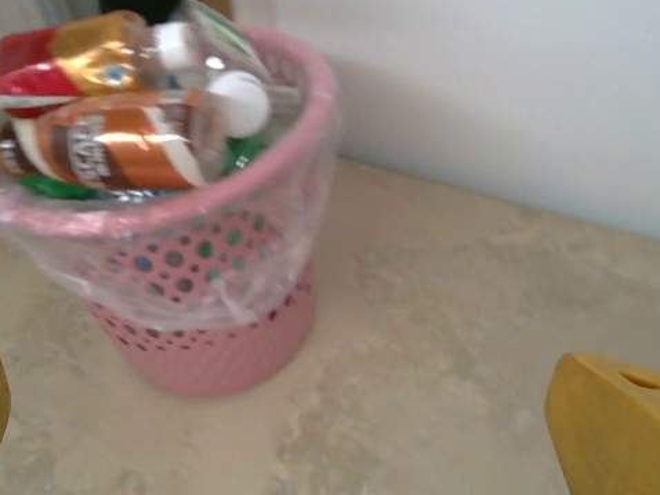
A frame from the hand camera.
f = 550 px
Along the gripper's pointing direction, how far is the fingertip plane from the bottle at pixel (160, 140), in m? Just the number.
0.20
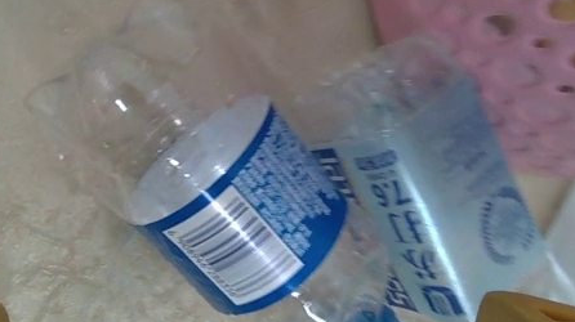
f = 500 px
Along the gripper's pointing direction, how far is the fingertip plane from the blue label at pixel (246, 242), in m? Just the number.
0.04
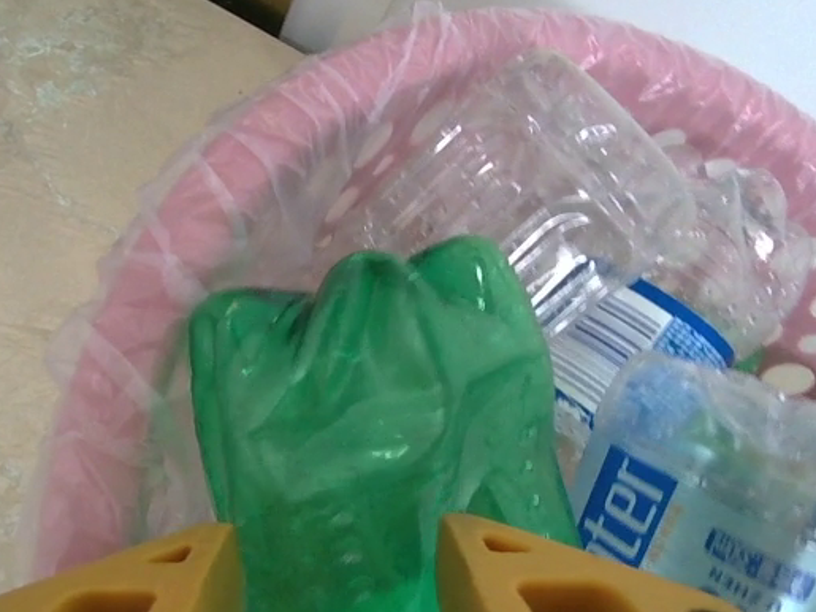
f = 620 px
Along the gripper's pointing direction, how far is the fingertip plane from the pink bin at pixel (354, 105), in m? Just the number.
0.07
